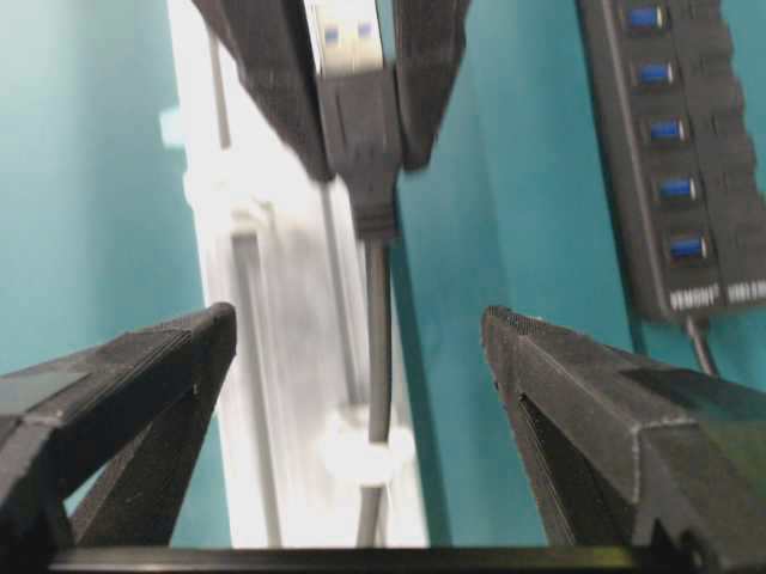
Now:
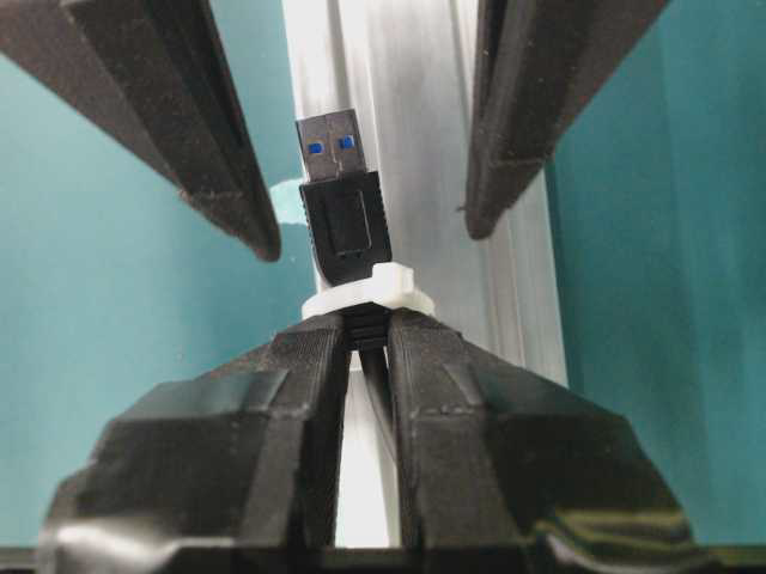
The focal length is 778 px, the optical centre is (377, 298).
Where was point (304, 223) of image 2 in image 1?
[185, 144]
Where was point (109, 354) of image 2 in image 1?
[22, 248]
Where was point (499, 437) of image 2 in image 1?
on the gripper
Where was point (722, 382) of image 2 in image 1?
[519, 264]
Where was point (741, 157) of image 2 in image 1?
[525, 94]
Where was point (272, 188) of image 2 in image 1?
[159, 117]
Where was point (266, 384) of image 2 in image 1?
on the gripper
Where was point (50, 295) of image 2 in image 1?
out of view
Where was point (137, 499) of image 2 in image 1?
on the gripper
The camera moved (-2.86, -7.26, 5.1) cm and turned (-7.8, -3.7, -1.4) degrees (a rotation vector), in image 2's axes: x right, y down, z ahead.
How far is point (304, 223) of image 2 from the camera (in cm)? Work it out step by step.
Match in image 1: (185, 144)
Lens distortion: small
Corrected for the turn = (185, 144) rotated by (7.8, 3.7, 1.4) degrees = (237, 29)
Parallax in y = 29 - 223 = -194 px
Pixels from centre = 29 - 298 = -269 px
Depth = (focal length * move down - pixels from centre * move ahead) / parallax = (778 * (-7.26) - (-269) * 5.1) / (-194) = (-5648.28 - (-1371.9)) / (-194) = -4276.38 / (-194) = 22.0 cm
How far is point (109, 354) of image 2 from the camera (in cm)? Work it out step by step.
Match in image 1: (22, 248)
Lens distortion: small
Corrected for the turn = (22, 248) rotated by (7.8, 3.7, 1.4) degrees = (78, 135)
Parallax in y = 135 - 354 = -219 px
Pixels from centre = 135 - 298 = -163 px
Depth = (focal length * move down - pixels from centre * move ahead) / parallax = (778 * (-7.26) - (-163) * 5.1) / (-219) = (-5648.28 - (-831.3)) / (-219) = -4816.98 / (-219) = 22.0 cm
